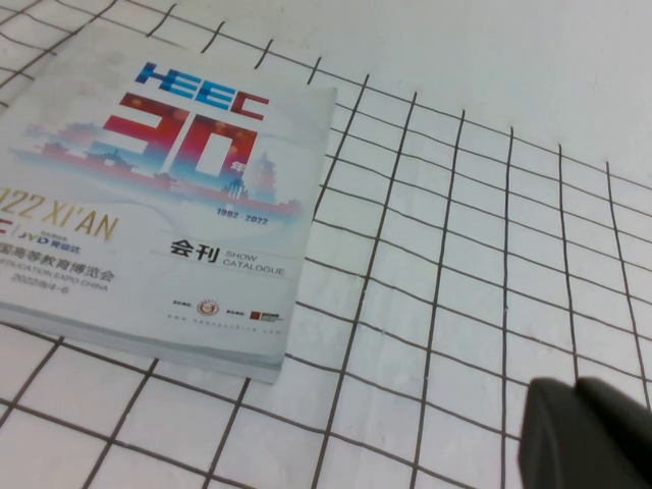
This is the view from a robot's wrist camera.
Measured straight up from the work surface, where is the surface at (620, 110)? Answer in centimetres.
About 5.0 cm
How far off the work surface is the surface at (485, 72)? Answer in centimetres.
About 3.9 cm
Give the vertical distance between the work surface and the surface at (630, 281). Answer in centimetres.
About 0.0 cm
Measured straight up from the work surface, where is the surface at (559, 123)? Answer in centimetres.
About 1.9 cm
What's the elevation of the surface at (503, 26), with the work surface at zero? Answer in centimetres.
About 8.2 cm
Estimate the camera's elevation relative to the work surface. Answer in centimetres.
About 28.5 cm
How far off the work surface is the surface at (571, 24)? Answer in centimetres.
About 10.4 cm
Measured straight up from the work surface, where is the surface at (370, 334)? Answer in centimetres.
About 0.0 cm
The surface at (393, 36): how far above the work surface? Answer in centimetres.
About 4.0 cm
